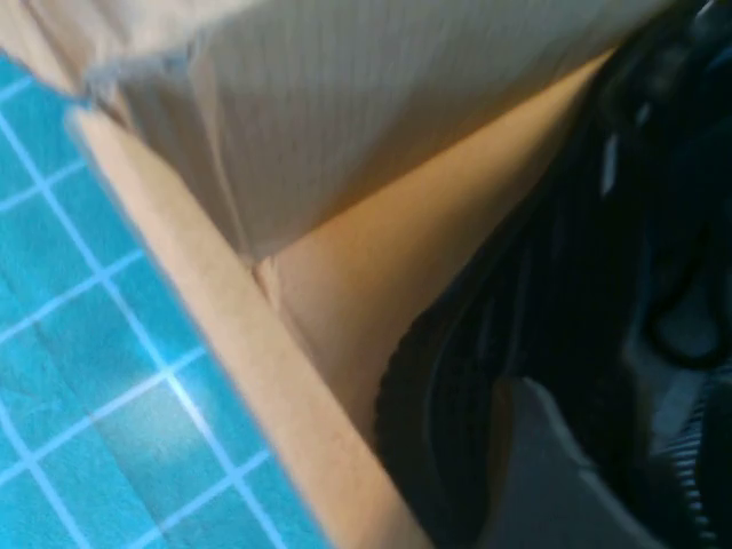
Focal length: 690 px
Estimate how far from the lens the box wall @ x=378, y=126 is.
Options: 357 mm | 191 mm | 55 mm | 103 mm
191 mm
distance camera the spot at pixel x=53, y=478
Options: 141 mm | 217 mm
217 mm
does the spot at pixel x=516, y=519 sit closer to the lens than the spot at pixel x=345, y=187 does
Options: No | Yes
Yes
depth from camera for the spot at pixel x=68, y=294
Options: 233 mm | 330 mm
233 mm
